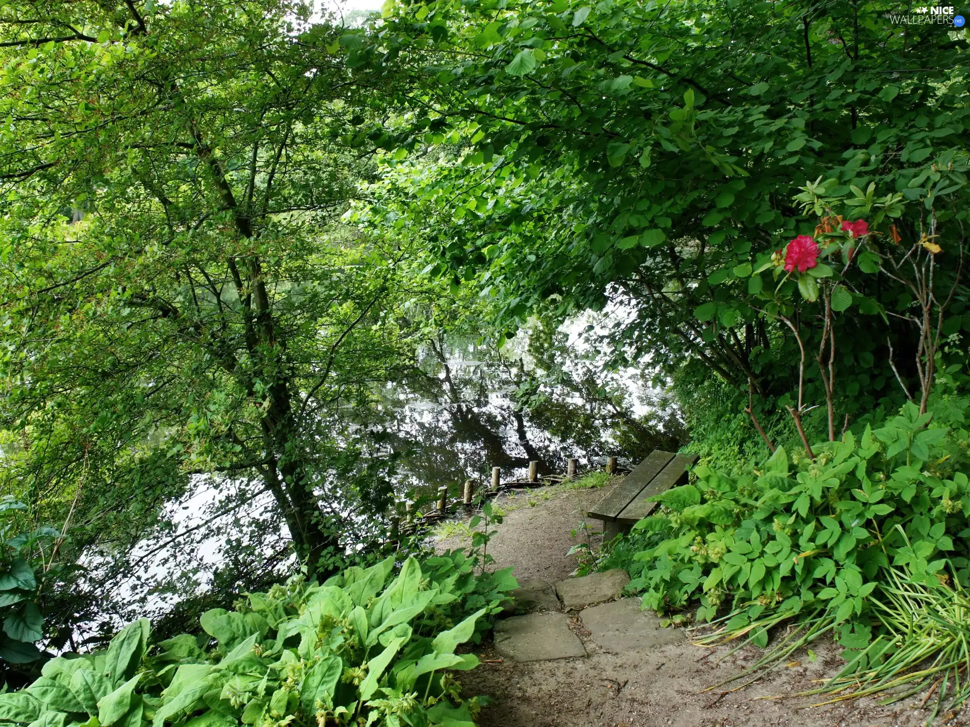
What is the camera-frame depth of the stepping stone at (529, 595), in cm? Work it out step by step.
Edges: (504, 609), (560, 603)
Actual size parallel to the image plane: about 30.3 cm
Apparent size = sqrt((560 - 504)^2 + (609 - 603)^2) = 56 px
Focal length: about 620 px
Distance = focal length * actual size / apparent size = 620 * 30.3 / 56 = 335.5 cm
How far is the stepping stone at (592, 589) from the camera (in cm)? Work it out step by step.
Edges: (557, 594), (629, 578)
Actual size parallel to the image plane: about 39.9 cm
Apparent size = sqrt((629 - 557)^2 + (594 - 578)^2) = 74 px
Distance = focal length * actual size / apparent size = 620 * 39.9 / 74 = 334.3 cm
